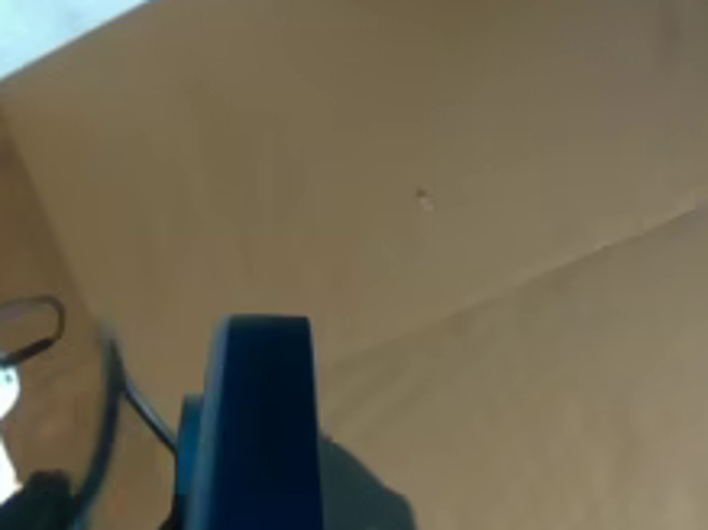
For this image, is point <130, 72> less than 60 in away from the camera? Write 1 for yes and 0 for no. 1
Judging from the image, how far is point <496, 305> from point <130, 72>? In inches, please. A rough figure will do. Reply in plain English. 17 in
How far away from the viewer does point <496, 305> sit? In inches, please. A rough figure will do. Reply in plain English. Roughly 41 in.
What's the z-distance of point <706, 308> from the camera? In inches, please. A rough figure will do. Reply in plain English. Close to 40 in.
Determine whether point <134, 331> is positioned at a distance of less than 20 in from the camera. Write 1 for yes and 0 for no. 0
